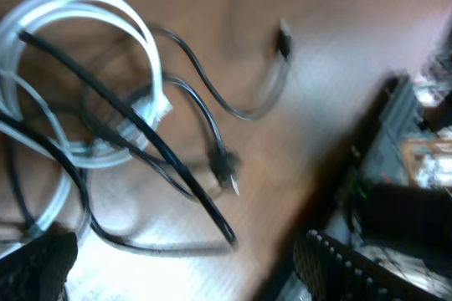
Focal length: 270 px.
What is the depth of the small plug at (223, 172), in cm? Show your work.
True size ≈ 2.9 cm
Opposite edges: (223, 188), (224, 151)
Size in the image = √((224 − 223)² + (188 − 151)²) = 37 px
Depth = focal length × true size ÷ size in the image = 270 × 2.9 ÷ 37 = 21.2 cm
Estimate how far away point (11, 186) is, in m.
0.14
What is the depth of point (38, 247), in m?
0.08
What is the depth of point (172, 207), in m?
0.19
